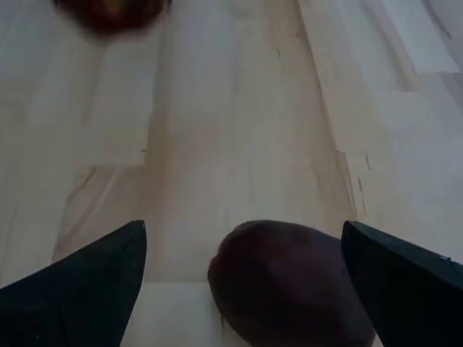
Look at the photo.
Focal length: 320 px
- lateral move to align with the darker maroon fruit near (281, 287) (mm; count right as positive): 17
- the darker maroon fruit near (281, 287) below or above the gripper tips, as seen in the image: below
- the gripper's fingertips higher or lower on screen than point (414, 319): higher
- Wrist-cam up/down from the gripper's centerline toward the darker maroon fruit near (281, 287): down
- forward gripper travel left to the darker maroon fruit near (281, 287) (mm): 16
